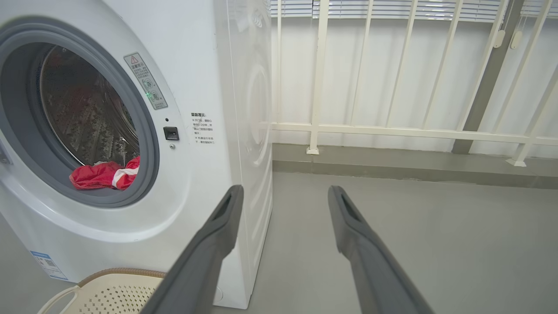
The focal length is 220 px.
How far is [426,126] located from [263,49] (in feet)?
3.551

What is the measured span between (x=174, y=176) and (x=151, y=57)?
0.637ft

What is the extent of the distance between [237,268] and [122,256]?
27.7 centimetres

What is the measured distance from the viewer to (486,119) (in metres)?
1.220

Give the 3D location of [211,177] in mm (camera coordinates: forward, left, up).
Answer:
(358, 111, -6)

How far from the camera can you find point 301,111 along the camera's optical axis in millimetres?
1315

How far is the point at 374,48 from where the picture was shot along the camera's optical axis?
3.716 ft

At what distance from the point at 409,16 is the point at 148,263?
1.416 meters

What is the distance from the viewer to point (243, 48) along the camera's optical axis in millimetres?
364

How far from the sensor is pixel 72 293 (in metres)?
0.446

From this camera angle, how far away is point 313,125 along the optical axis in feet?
4.135

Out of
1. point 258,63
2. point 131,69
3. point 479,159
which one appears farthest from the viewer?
point 479,159

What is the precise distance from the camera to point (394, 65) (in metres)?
1.148

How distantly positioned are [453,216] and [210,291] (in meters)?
1.143

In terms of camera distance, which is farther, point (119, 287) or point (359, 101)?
point (359, 101)

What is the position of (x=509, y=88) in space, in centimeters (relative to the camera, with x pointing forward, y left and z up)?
(102.5, -119.2, 43.7)

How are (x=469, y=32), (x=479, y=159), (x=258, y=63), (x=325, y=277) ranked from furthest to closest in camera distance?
1. (x=479, y=159)
2. (x=469, y=32)
3. (x=325, y=277)
4. (x=258, y=63)

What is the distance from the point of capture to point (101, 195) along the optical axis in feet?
1.478

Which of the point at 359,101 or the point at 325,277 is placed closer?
the point at 325,277

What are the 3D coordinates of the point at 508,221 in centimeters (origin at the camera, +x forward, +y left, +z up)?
(85.8, -98.1, -20.4)

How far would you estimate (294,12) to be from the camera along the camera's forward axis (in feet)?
3.620

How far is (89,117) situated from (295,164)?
2.977 feet

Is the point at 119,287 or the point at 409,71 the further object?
the point at 409,71
